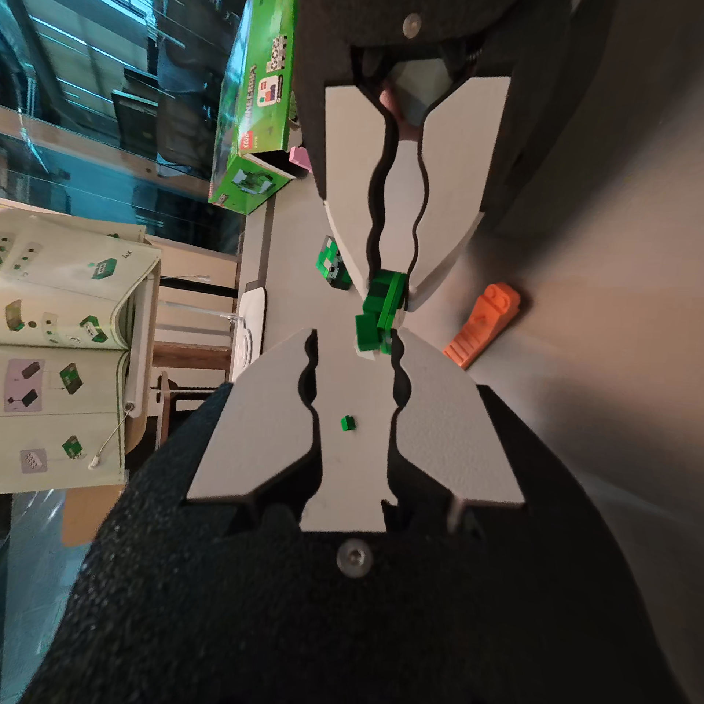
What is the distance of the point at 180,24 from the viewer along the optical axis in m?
2.56

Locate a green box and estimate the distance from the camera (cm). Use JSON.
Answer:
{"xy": [259, 114], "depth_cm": 35.1}

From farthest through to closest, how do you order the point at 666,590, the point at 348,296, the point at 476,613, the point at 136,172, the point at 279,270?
the point at 136,172, the point at 279,270, the point at 348,296, the point at 666,590, the point at 476,613

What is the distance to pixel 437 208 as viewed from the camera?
12.2 centimetres

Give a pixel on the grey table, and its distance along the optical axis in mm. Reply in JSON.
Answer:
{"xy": [289, 236], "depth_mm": 411}

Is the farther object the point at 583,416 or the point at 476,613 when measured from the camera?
the point at 583,416

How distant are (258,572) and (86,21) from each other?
6565 millimetres

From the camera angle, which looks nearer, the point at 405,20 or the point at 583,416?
the point at 405,20

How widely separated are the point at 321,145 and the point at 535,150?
10.3cm

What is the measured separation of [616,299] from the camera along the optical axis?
0.11m

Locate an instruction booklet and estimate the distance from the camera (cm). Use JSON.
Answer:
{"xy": [65, 343], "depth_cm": 38.9}

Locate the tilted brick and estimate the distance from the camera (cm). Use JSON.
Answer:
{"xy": [367, 335], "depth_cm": 13.7}

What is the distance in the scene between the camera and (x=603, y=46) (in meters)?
0.12

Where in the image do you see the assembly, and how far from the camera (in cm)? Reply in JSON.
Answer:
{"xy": [382, 293], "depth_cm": 14.4}

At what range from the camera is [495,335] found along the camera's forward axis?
0.15 metres

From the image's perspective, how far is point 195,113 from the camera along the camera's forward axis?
9.474 ft

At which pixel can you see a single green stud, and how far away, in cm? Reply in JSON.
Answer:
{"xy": [348, 423], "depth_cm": 24.5}

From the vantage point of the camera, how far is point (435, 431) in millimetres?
78

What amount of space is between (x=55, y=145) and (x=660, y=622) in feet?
14.90

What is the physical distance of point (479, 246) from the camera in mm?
164

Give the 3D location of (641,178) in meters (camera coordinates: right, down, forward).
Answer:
(0.108, -0.065, 0.110)

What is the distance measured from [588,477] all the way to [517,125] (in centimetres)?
13.3

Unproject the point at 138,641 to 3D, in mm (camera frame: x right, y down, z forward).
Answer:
(-29, 40, 41)
